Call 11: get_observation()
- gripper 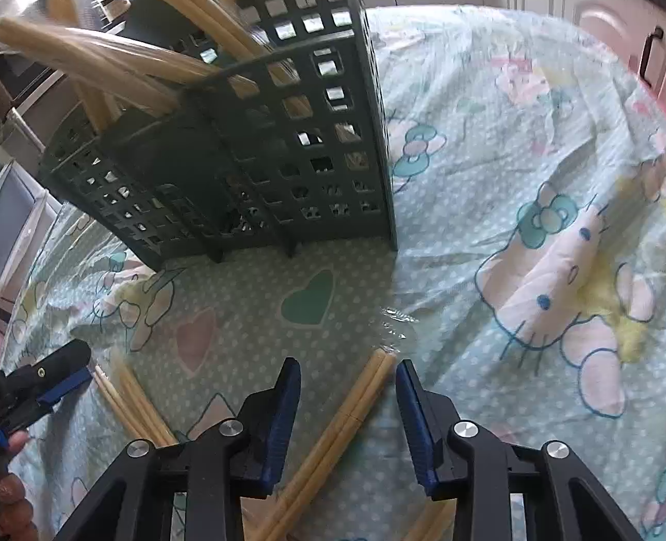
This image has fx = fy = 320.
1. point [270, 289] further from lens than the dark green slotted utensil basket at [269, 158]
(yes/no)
Yes
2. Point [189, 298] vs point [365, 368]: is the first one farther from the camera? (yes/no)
Yes
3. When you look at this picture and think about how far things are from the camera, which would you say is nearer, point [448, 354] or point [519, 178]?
Point [448, 354] is closer.
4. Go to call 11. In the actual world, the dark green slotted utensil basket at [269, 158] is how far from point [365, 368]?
Straight line: 3.8 inches.
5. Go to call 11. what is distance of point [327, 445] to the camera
The depth is 4.5 inches.
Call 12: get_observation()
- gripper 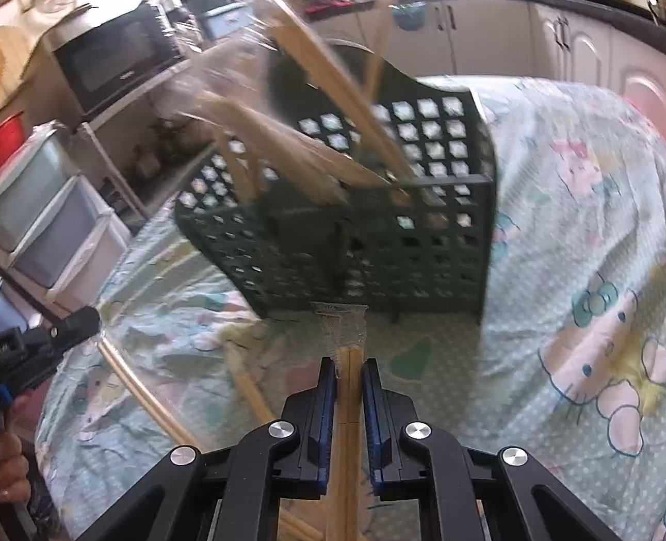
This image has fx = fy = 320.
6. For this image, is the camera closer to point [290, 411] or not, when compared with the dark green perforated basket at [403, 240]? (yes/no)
Yes
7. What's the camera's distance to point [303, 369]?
8.1 inches or so.
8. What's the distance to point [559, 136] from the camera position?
Point [559, 136] sits about 11.0 inches away.
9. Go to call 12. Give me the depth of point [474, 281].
I'd say 6.5 inches.
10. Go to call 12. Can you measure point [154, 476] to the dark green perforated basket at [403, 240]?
Just about 5.6 inches.
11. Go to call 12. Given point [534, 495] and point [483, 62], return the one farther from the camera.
Point [483, 62], it's more distant.
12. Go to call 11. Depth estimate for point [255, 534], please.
Around 3.7 inches.
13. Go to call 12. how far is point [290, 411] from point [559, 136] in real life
I'd say 15.5 inches.
